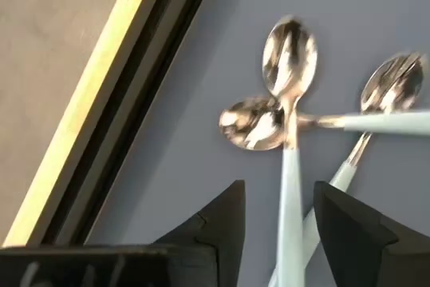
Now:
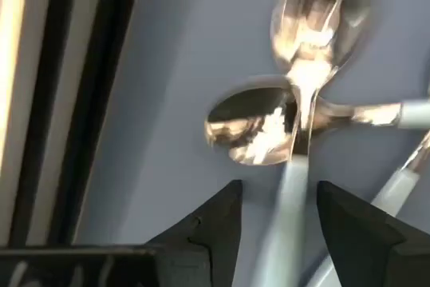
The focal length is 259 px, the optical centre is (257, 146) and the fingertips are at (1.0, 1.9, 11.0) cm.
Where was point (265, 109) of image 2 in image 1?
[260, 112]
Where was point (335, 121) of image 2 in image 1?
[304, 123]
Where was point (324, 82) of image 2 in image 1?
[298, 98]
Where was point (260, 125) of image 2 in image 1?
[256, 121]
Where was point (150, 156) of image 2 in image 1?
[177, 141]
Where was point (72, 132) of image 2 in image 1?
[128, 121]
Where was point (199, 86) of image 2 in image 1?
[216, 95]
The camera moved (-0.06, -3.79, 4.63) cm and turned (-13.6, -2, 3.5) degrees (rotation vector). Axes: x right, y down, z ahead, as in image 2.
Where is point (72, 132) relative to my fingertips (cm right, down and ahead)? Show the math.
In image 1: (128, 121)
Lens distortion: small
With the camera's turn undone = (128, 121) rotated by (13.6, 2, -3.5) degrees = (130, 65)
Disparity in y = 65 - 132 = -67 px
Pixels from centre = 65 - 146 = -81 px
Depth = (focal length × move down - pixels from centre × move ahead) / disparity = (259 × (-3.79) - (-81) × 4.63) / (-67) = (-981.61 - (-375.03)) / (-67) = -606.58 / (-67) = 9.1 cm
Right of the camera = (x - centre x) × depth / focal length = (72 - 257) × 9.1 / 259 = -6.5 cm
Down from the camera = (y - centre y) × depth / focal length = (132 - 146) × 9.1 / 259 = -0.5 cm
From the fingertips = (right, down, depth) - fingertips = (-6.5, -0.5, 9.1) - (1.0, 1.9, 11.0) = (-7.5, -2.4, -1.9) cm
Between the fingers? no
